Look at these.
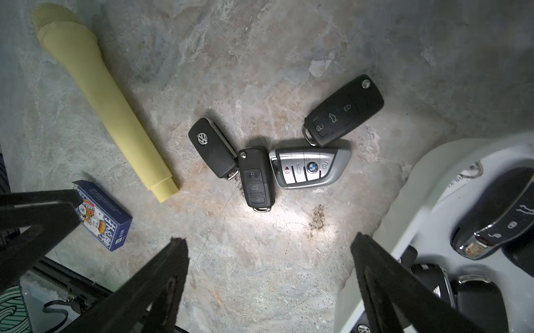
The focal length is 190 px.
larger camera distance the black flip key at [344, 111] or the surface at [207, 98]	the surface at [207, 98]
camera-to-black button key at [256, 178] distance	198 mm
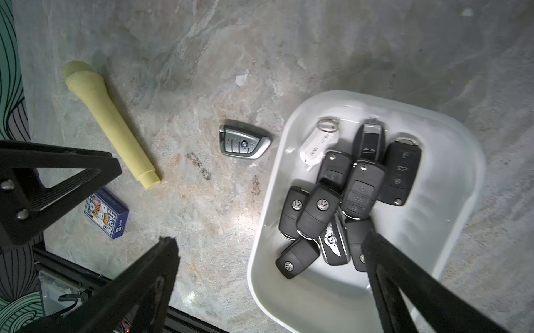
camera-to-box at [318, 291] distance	251 mm
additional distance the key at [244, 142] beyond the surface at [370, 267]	170 mm
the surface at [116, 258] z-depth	366 mm
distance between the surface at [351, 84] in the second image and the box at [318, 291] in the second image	254 mm
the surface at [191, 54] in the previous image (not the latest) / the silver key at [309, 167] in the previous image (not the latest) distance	177 mm
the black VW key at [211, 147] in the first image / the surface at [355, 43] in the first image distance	168 mm
